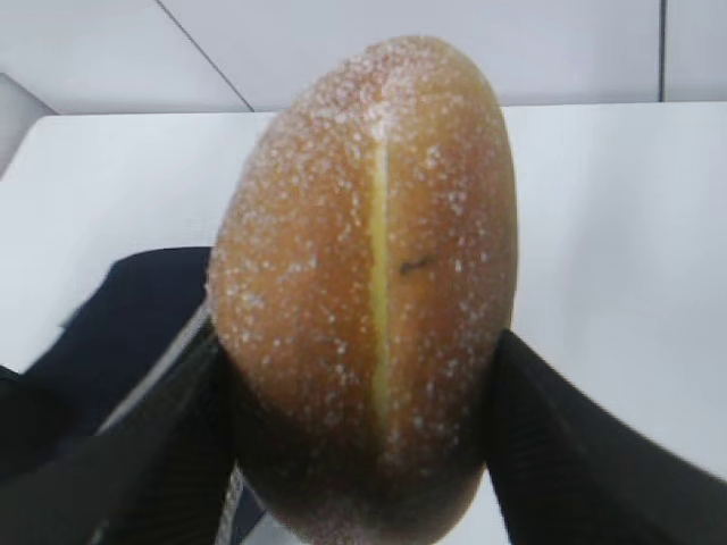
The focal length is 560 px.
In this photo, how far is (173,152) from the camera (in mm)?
652

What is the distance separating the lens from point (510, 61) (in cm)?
45.9

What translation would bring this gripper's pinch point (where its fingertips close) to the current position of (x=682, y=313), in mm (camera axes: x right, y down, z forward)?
(200, 14, 233)

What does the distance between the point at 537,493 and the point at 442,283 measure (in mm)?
35

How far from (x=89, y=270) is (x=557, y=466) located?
64.2cm

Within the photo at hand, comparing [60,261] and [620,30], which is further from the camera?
[60,261]

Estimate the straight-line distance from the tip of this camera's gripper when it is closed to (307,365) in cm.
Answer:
2.7

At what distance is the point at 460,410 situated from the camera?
99 millimetres

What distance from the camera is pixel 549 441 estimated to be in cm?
7.9

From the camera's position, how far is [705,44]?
38.4 centimetres

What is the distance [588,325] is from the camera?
1.229 feet

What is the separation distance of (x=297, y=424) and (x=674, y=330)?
32.6cm

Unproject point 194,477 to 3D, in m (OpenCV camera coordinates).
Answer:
(-0.026, 0.034, 0.085)

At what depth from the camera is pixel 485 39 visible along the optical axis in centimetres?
44.8

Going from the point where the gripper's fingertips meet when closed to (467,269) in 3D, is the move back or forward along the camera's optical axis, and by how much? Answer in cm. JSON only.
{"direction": "back", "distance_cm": 2.5}

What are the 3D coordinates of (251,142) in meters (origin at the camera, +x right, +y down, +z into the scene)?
(-0.124, -0.118, 0.604)

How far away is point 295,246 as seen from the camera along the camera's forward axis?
96 millimetres

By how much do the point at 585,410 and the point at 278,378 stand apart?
0.051 metres

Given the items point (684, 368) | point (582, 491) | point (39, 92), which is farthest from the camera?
point (39, 92)

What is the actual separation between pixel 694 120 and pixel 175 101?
57.8cm

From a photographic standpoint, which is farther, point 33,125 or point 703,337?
point 33,125

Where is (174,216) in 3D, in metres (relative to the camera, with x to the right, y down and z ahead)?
(-0.207, -0.038, 0.603)

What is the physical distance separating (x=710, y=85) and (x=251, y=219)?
0.430m

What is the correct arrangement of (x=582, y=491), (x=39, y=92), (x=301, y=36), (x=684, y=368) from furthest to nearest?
(x=39, y=92) > (x=301, y=36) > (x=684, y=368) > (x=582, y=491)

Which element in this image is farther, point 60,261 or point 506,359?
point 60,261

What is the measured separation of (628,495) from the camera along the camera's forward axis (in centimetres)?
6.4

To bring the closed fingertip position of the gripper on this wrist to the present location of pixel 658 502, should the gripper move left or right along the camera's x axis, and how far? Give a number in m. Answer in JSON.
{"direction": "right", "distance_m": 0.033}
